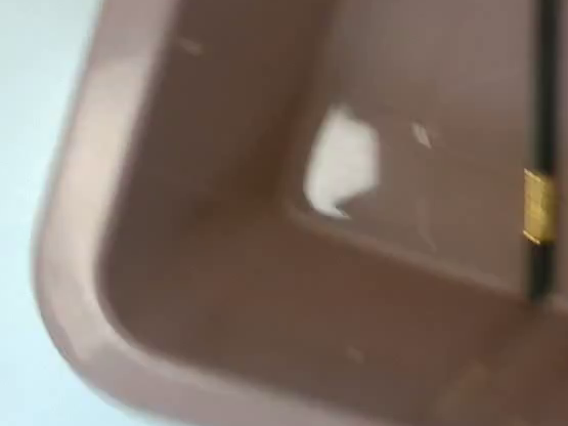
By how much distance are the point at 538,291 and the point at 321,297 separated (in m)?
0.072

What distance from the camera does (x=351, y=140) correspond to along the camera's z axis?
27.4 cm

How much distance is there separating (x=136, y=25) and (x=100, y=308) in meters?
0.058

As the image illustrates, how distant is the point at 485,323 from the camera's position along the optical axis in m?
0.252

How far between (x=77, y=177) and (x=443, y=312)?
0.353ft

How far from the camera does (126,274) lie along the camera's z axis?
204 millimetres

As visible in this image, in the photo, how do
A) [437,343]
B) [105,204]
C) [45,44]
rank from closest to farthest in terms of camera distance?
[105,204]
[437,343]
[45,44]

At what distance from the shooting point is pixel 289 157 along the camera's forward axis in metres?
0.276

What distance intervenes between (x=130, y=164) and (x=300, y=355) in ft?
0.188

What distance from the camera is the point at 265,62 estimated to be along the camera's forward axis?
0.238m

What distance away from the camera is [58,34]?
284 millimetres

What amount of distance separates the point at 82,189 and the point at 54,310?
26 mm

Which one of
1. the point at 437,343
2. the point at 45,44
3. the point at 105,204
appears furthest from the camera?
the point at 45,44

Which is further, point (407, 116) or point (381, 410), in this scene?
point (407, 116)

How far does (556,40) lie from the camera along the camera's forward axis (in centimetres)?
26.1

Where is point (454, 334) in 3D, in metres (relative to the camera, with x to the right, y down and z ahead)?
(0.045, 0.032, 0.241)

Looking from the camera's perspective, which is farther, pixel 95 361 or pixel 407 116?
pixel 407 116

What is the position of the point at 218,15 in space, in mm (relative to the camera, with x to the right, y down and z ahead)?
(-14, -43, 205)

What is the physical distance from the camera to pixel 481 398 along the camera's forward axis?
0.212m

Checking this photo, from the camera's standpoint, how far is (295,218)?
27.9 cm

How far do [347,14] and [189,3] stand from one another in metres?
0.087

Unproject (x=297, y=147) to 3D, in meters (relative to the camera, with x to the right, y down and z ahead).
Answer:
(0.004, -0.019, 0.276)

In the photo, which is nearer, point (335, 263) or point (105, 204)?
point (105, 204)
